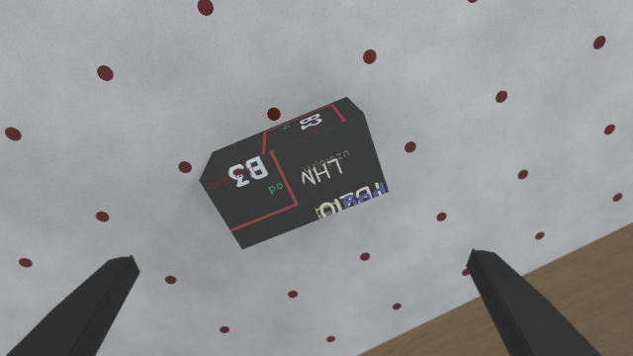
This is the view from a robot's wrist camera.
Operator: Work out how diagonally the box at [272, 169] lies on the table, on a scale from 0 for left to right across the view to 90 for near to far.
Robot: ~21 degrees
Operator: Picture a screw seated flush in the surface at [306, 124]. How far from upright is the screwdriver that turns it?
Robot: ~90 degrees
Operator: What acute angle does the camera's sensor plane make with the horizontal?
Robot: ~26 degrees
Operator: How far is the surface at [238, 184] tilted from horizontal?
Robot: ~0 degrees
